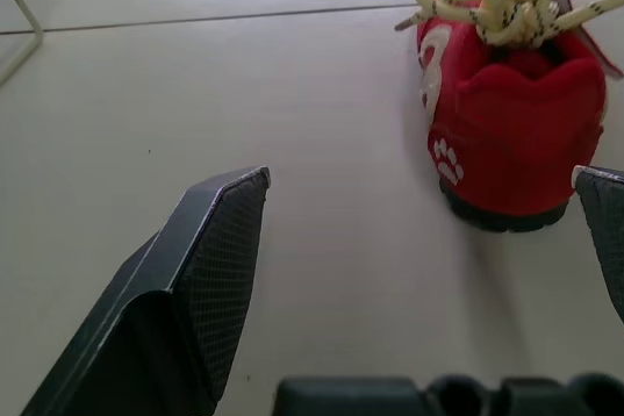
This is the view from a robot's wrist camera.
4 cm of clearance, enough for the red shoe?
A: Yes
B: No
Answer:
B
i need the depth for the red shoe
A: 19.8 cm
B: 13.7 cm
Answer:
B
